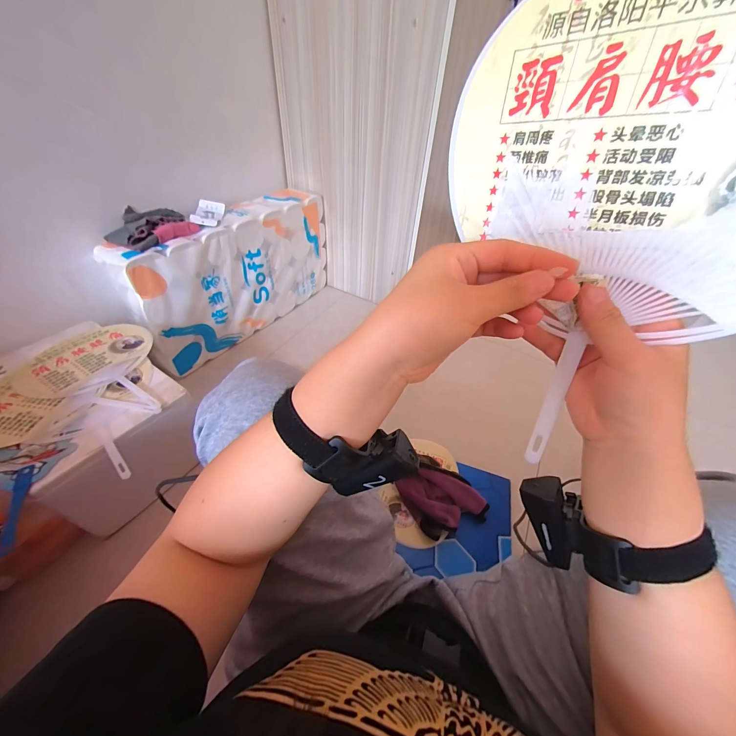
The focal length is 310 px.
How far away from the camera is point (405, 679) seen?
19.7 centimetres

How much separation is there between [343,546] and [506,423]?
56.3cm

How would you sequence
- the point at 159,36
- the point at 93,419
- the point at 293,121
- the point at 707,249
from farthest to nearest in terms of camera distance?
the point at 293,121, the point at 159,36, the point at 93,419, the point at 707,249

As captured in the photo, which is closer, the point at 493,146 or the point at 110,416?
the point at 493,146

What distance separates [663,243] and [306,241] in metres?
0.979

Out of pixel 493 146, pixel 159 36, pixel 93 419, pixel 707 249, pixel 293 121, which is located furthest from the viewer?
pixel 293 121

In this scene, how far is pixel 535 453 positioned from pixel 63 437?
0.655 meters

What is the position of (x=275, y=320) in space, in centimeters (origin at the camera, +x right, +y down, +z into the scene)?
(-31.2, -16.1, 105.5)

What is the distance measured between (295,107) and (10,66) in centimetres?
59.6

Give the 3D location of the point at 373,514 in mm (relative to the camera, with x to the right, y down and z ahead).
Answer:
(7, 175, 370)

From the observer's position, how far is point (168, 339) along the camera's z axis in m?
0.766

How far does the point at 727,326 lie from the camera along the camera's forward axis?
0.174 m

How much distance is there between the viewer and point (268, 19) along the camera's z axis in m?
0.788

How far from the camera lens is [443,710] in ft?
0.586

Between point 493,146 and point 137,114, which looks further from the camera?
point 137,114

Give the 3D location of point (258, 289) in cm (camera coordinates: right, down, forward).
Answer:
(-32.8, -23.6, 93.2)

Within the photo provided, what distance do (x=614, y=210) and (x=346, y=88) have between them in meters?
0.900

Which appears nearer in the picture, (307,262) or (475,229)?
(475,229)

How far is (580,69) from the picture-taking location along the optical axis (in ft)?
0.571

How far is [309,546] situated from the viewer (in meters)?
0.294

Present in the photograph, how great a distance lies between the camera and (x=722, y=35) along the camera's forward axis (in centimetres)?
14.3

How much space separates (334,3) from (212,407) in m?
0.951

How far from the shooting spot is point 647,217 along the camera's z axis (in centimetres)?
17.8
